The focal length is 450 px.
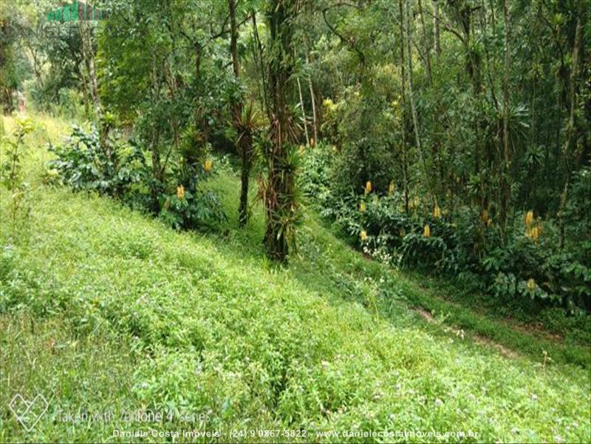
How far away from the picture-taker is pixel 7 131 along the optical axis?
356 inches

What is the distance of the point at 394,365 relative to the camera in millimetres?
3314

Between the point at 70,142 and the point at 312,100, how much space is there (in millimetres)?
7118

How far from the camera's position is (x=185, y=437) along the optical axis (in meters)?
2.18

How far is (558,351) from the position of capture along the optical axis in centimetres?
546

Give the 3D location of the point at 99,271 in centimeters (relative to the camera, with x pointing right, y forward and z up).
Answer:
(-171, 392, -43)

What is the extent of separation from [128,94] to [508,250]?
656 centimetres

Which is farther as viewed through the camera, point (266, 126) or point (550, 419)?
point (266, 126)

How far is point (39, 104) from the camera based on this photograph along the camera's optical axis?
14992mm

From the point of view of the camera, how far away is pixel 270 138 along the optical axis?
611 centimetres

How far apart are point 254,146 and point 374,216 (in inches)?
130

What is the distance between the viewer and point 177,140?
7.11 m

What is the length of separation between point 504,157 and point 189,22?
17.9 feet

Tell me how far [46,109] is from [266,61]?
10.7 meters

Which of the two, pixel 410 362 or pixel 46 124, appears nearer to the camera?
pixel 410 362

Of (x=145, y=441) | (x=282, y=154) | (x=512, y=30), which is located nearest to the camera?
(x=145, y=441)

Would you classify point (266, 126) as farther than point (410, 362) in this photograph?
Yes

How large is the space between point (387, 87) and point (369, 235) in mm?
3447

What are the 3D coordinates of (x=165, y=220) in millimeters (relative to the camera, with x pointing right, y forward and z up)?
(-1836, 6324, 26)

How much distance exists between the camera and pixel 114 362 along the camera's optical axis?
2.74 metres

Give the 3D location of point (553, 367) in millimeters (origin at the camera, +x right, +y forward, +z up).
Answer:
(2783, 4840, -1565)

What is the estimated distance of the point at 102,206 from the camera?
19.6ft

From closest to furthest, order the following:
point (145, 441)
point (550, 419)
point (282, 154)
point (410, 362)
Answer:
point (145, 441)
point (550, 419)
point (410, 362)
point (282, 154)
